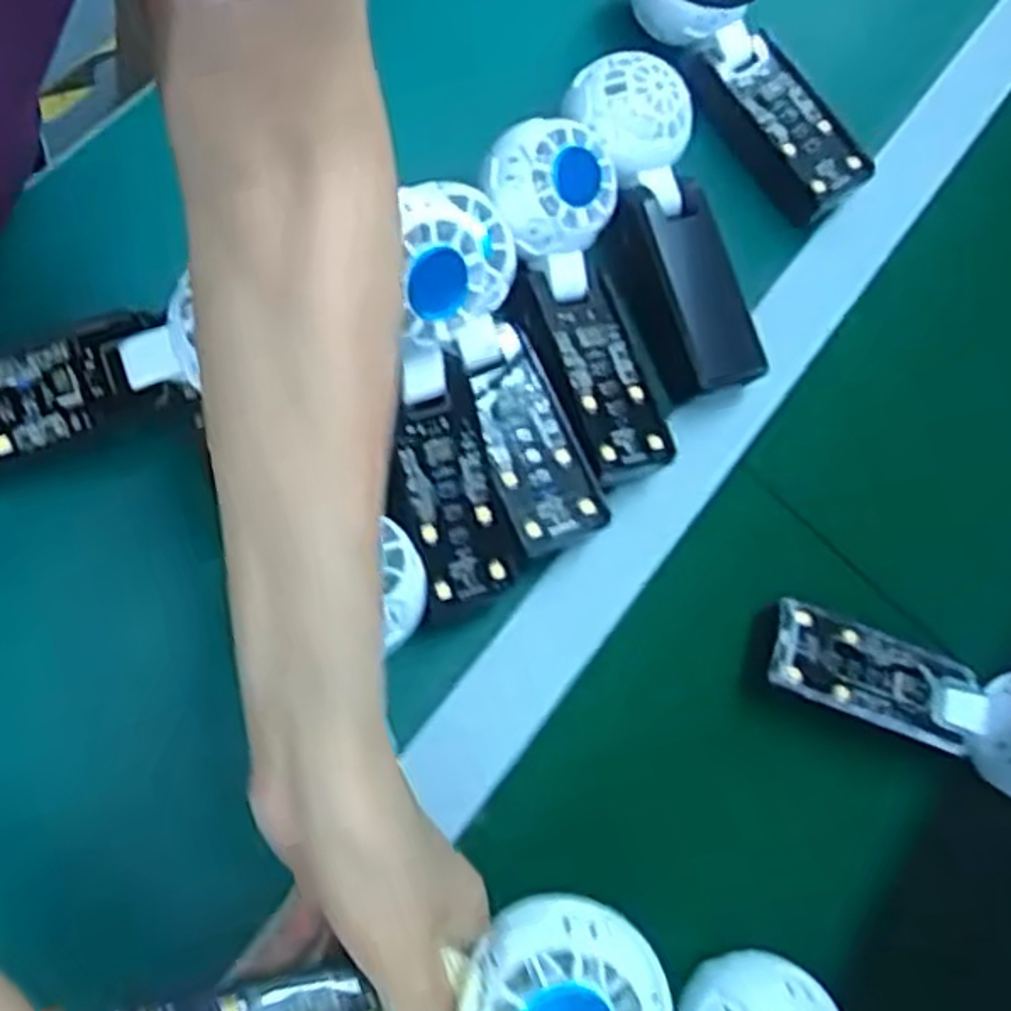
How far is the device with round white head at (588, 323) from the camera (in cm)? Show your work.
Opposite edges: (532, 119), (616, 484)
Actual span ≈ 17.2 cm
Apparent span = √((616 - 532)² + (484 - 119)²) = 375 px
Focal length ≈ 1000 px
Distance = focal length · actual span / apparent span = 1000 · 17.2 / 375 = 45.9 cm
